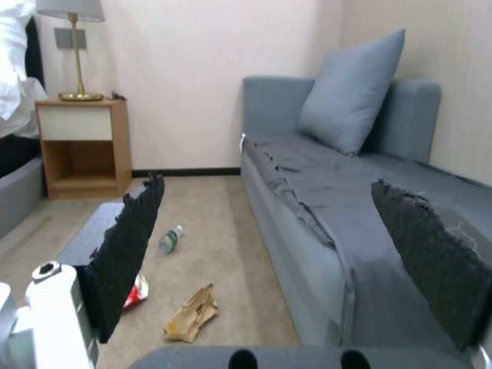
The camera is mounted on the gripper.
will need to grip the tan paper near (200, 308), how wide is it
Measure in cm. 7.9 centimetres
